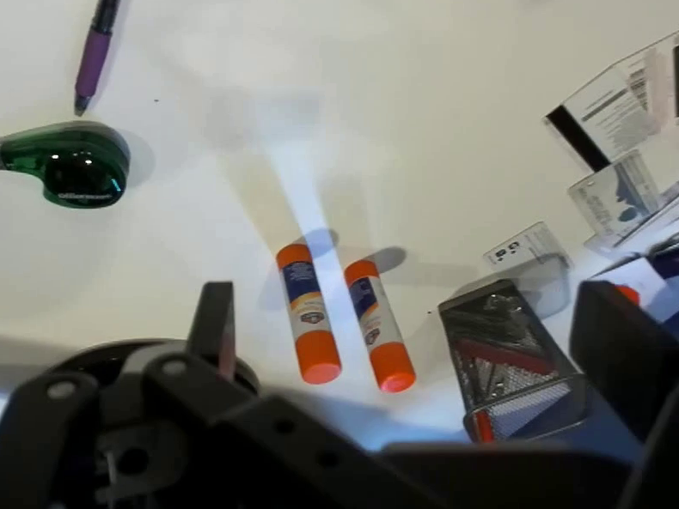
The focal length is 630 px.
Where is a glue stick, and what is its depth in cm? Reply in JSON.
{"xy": [389, 360], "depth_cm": 43.9}
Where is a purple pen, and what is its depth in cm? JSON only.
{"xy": [91, 51], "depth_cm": 32.6}
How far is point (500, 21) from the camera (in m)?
0.372
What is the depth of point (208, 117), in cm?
38.0
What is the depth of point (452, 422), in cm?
71.3
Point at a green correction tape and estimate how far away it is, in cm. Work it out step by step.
Pixel: (72, 154)
Opposite edges: (51, 125), (51, 202)
Apparent size = 202 - 125 = 77 px
Physical size: about 4.5 cm
Distance from the camera = focal length * physical size / apparent size = 630 * 4.5 / 77 = 36.8 cm
